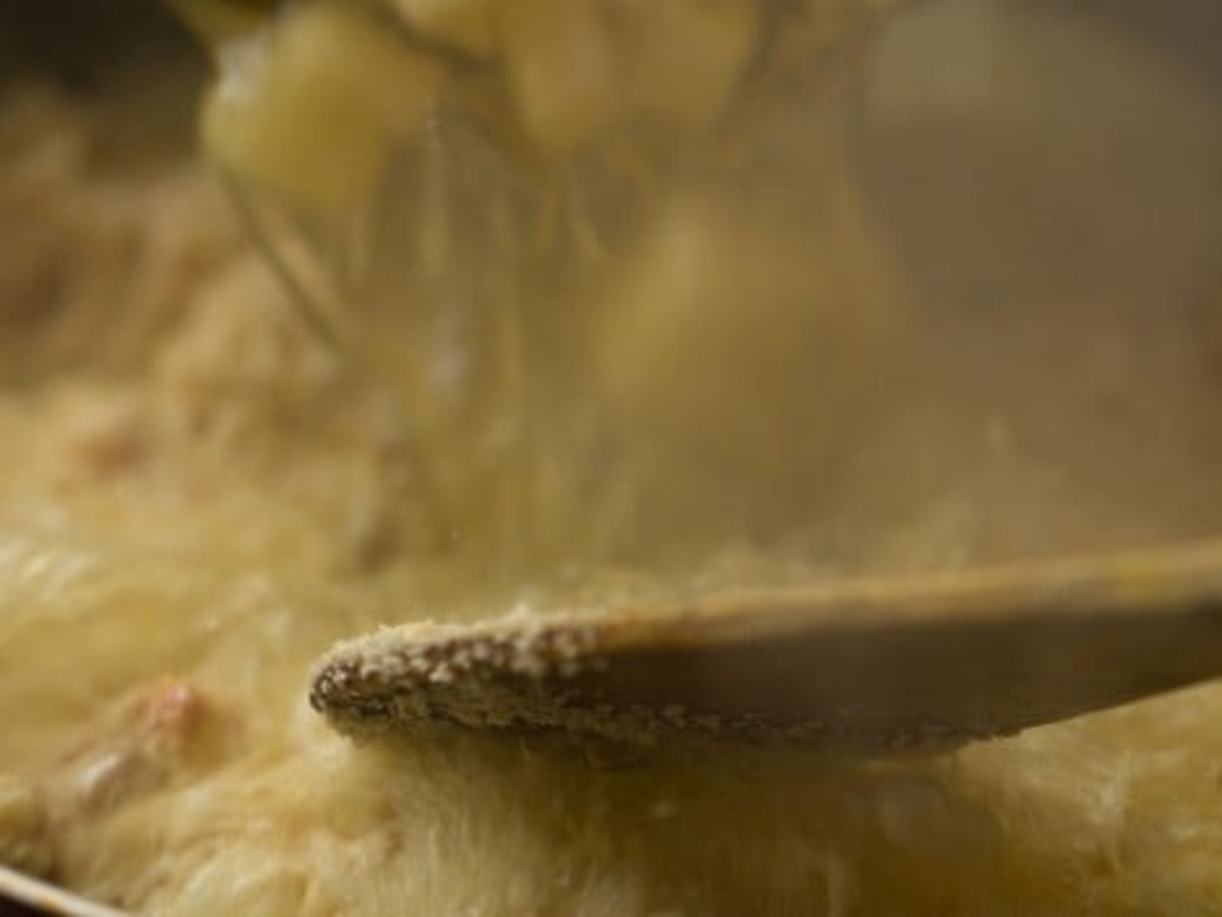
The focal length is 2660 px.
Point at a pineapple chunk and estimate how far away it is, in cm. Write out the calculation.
Location: (316, 105)
Endpoints: (204, 144), (436, 66)
Size in the image = sqrt((436 - 204)^2 + (144 - 66)^2) = 245 px
True size ≈ 2.2 cm
Depth = focal length * true size / size in the image = 2660 * 2.2 / 245 = 23.9 cm
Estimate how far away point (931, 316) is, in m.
0.267
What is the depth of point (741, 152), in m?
0.243
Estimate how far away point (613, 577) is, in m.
0.235
